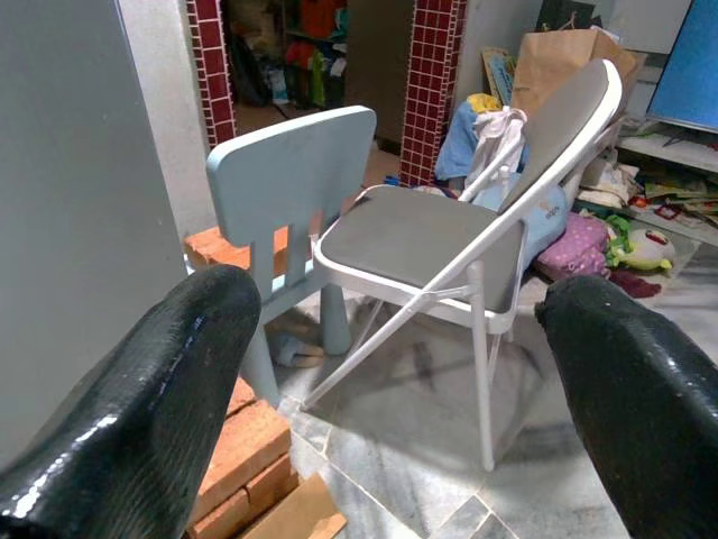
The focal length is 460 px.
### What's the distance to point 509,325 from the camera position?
764 millimeters

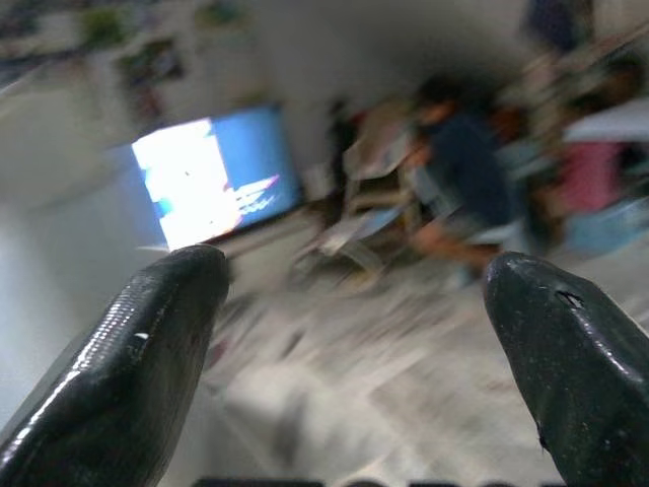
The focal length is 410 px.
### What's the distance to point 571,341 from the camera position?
69 millimeters

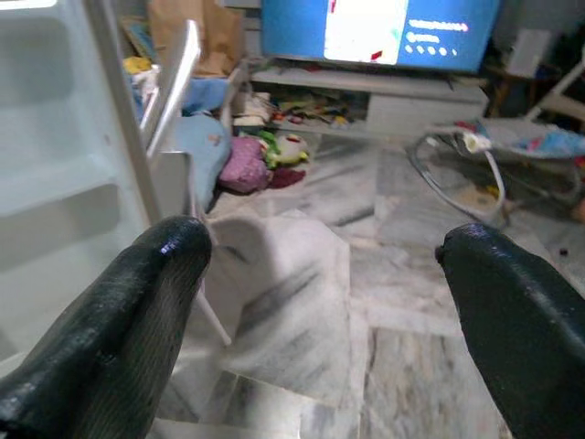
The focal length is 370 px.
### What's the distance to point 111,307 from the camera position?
61 millimeters

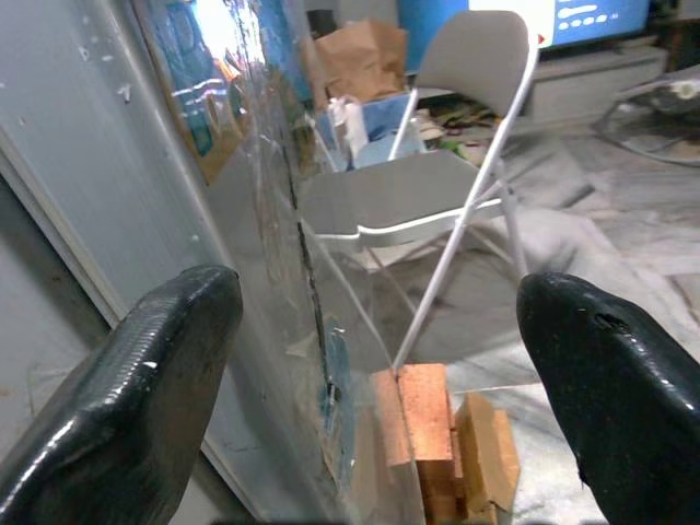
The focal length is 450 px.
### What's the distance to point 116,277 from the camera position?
103 millimeters

